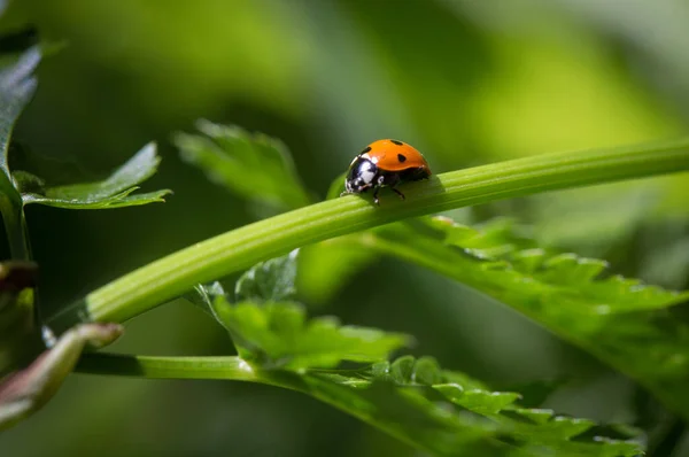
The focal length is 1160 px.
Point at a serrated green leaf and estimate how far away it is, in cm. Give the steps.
Location: (294, 333)
Endpoints: (188, 296), (409, 342)
Size in the image = √((409 - 188)² + (342 - 296)²) = 226 px
Physical size ≈ 1.6 cm
Distance = focal length × physical size / size in the image = 1160 × 1.6 / 226 = 8.2 cm
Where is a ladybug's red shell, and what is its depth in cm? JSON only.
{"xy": [385, 168], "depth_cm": 10.5}
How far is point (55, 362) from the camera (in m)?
0.079
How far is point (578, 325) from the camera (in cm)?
10.6
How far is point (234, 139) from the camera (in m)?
0.117
